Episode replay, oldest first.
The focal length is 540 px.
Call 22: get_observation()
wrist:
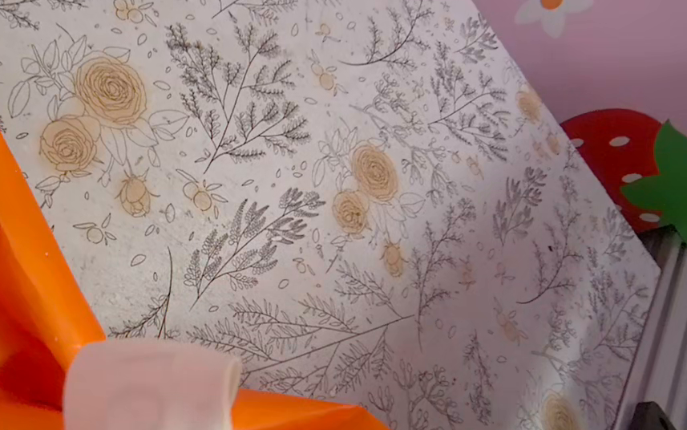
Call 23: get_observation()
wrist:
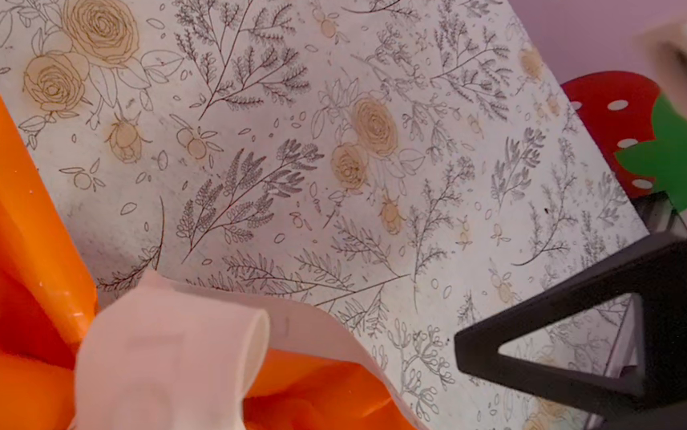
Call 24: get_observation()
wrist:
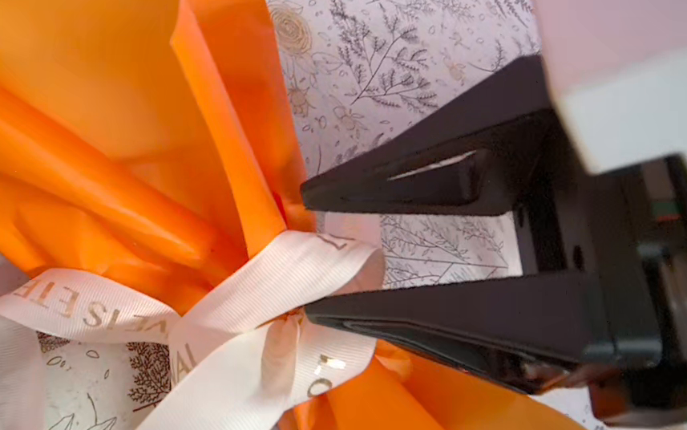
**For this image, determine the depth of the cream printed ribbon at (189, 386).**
14.5 centimetres

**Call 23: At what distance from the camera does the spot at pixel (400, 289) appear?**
33.7 centimetres

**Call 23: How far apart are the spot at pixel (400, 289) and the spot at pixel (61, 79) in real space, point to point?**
21.9 centimetres

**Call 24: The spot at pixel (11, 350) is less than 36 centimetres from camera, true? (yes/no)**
yes

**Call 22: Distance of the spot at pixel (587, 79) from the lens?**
60.8 centimetres

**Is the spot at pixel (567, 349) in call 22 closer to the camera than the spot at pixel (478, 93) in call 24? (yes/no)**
no

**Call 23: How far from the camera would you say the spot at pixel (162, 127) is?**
25.0 centimetres

